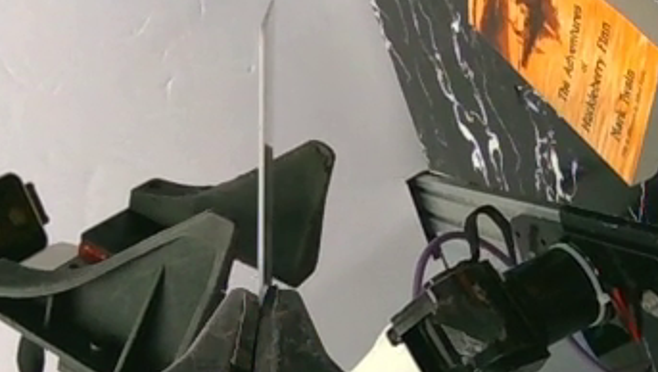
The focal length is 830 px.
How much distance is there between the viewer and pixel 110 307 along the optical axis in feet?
1.051

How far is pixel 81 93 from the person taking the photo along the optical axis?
0.789 metres

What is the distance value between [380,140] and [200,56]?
206 millimetres

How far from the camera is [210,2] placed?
81.4cm

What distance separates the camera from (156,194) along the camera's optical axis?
0.417 m

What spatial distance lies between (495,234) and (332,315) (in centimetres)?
22.1

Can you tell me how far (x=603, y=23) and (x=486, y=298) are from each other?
20.1cm

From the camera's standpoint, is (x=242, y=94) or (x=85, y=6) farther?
(x=242, y=94)

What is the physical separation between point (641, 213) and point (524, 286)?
0.327 feet

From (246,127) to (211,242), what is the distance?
55.2 cm

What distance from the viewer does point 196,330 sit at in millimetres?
300

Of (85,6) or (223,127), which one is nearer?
(85,6)

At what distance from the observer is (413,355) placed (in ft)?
1.874

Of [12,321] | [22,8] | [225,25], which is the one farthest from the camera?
[225,25]

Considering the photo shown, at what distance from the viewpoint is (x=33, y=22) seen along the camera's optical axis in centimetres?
76.8

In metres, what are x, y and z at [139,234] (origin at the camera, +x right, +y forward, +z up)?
(-0.094, 0.405, -0.024)

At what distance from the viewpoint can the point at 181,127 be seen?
32.30 inches

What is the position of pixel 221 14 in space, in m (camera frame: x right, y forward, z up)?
(-0.106, 0.819, 0.168)

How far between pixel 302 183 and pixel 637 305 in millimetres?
311

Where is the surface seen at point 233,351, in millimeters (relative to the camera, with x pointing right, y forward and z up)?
(-13, 110, -22)

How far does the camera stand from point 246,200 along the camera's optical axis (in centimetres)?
38.8

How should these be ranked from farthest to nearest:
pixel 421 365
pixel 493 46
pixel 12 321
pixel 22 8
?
pixel 22 8 → pixel 493 46 → pixel 421 365 → pixel 12 321

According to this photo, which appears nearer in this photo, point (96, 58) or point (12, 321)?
point (12, 321)
